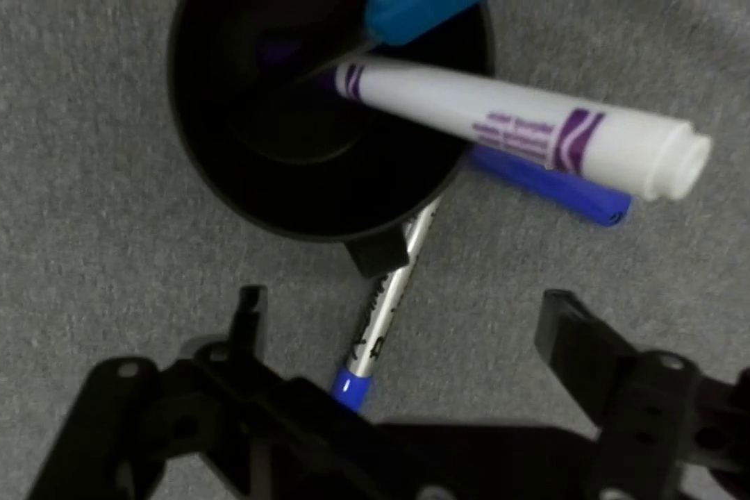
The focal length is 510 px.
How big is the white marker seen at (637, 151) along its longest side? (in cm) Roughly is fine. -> 9
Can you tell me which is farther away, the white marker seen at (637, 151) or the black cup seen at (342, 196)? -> black cup
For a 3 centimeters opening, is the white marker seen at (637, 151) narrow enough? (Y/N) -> Y.
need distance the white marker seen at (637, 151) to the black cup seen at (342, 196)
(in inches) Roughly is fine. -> 4
